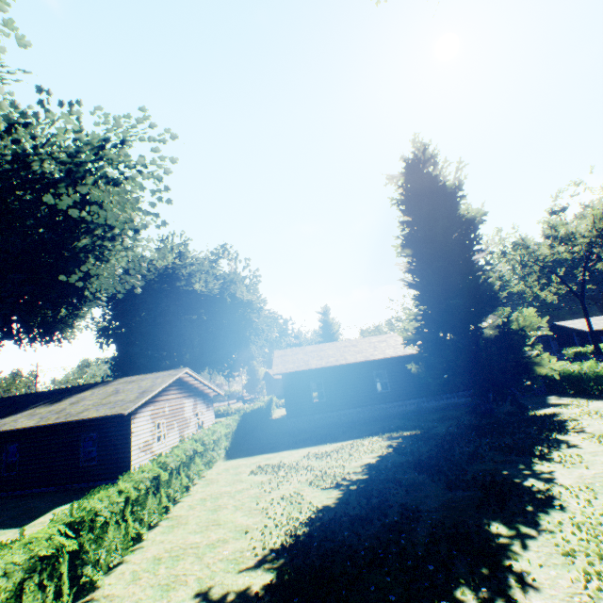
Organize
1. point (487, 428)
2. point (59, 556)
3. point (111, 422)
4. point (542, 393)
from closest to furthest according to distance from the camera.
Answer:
point (59, 556) < point (487, 428) < point (111, 422) < point (542, 393)

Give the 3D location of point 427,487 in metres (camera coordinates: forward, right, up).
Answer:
(9.79, 4.08, -6.04)

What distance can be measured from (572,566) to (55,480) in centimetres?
2205

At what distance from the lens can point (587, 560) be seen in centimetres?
552

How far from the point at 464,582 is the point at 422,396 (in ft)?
61.7

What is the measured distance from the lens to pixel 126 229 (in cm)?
1374

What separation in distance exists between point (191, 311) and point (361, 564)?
2806cm

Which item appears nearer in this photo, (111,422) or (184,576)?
(184,576)

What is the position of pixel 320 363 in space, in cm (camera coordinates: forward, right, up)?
(2309, 148, -473)

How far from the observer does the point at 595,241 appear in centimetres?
3625

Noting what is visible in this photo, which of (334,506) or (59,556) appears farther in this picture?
(334,506)

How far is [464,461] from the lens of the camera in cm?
1164

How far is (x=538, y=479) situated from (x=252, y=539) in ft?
28.6

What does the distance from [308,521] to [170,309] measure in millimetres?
27902

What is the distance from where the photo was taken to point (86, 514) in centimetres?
689

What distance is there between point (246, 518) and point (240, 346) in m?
36.5

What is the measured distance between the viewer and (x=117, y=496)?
7.89 metres

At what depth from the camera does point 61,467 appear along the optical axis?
654 inches

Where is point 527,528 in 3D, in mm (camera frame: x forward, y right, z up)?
(6871, 5143, -5164)

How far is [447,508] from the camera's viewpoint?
8.29m

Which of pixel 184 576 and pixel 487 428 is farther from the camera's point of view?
pixel 487 428

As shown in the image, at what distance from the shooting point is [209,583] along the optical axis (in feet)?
21.6

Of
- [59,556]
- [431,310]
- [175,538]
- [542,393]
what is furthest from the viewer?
[542,393]
